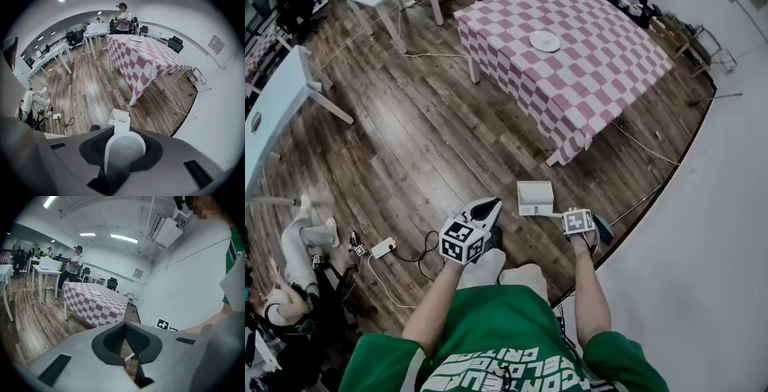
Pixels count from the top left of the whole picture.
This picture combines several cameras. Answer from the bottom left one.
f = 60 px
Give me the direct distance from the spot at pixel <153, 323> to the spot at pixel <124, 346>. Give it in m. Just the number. 0.79
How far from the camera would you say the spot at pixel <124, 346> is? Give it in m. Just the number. 0.87
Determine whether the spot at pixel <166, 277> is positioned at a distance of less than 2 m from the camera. Yep
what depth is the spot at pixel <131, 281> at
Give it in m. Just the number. 3.34
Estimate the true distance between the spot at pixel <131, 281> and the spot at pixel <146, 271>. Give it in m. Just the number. 1.10
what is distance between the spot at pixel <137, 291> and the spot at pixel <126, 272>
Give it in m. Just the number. 1.26
